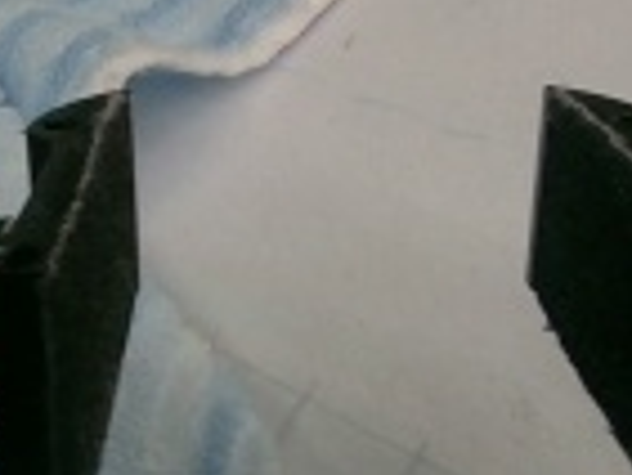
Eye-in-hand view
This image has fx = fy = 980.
The surface at column 472, row 64 is how far from the camera?
Answer:
The camera sees the surface at column 472, row 64 at a depth of 19.3 cm.
Tell me the distance between the surface at column 87, row 306 and the surface at column 181, row 226.
Answer:
The direct distance between the surface at column 87, row 306 and the surface at column 181, row 226 works out to 9.8 cm.
Along the viewing direction, how far away is the surface at column 481, row 159?
Answer:
In this image, the depth of the surface at column 481, row 159 is roughly 18.0 cm.
